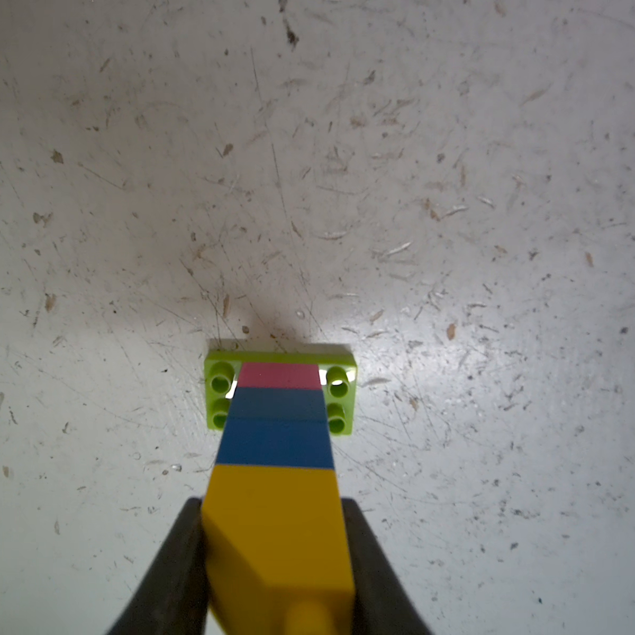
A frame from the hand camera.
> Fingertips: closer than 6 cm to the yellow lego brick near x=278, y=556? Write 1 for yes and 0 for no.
1
